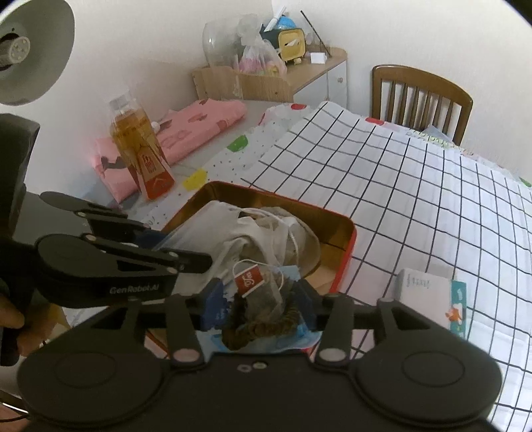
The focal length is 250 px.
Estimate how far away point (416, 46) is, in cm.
66.4
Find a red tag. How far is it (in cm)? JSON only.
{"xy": [248, 279], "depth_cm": 17.3}
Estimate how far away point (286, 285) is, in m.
0.18
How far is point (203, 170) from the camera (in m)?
0.42
